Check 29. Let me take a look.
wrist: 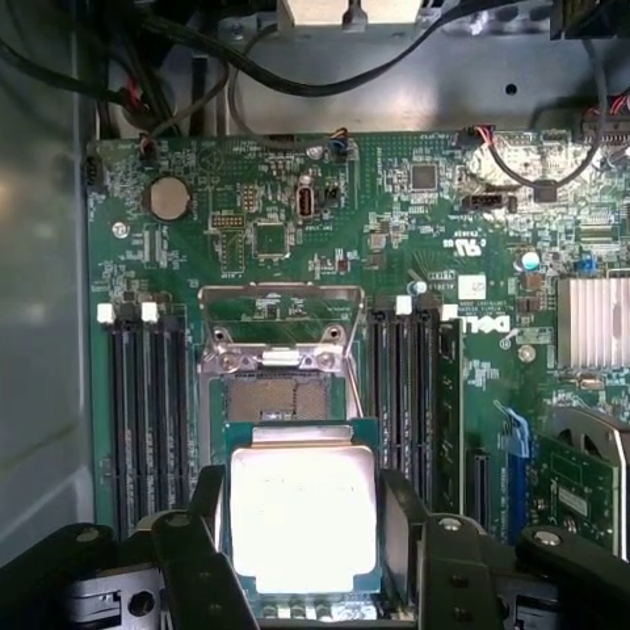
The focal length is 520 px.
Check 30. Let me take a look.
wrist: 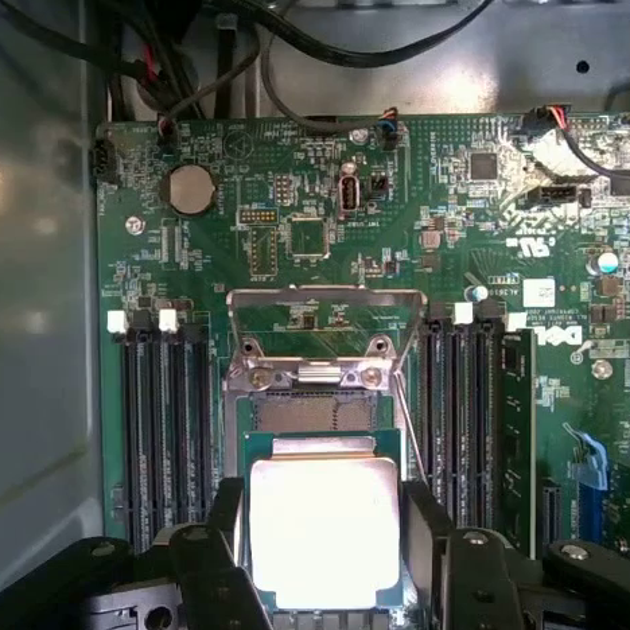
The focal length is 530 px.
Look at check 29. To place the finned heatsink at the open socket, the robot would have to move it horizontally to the left in the image.
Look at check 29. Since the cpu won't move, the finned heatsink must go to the left in the image to meet it.
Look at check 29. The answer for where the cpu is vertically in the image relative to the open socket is down.
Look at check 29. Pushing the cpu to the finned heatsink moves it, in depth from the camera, farther
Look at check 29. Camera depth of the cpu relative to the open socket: closer.
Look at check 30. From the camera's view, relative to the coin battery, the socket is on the right.
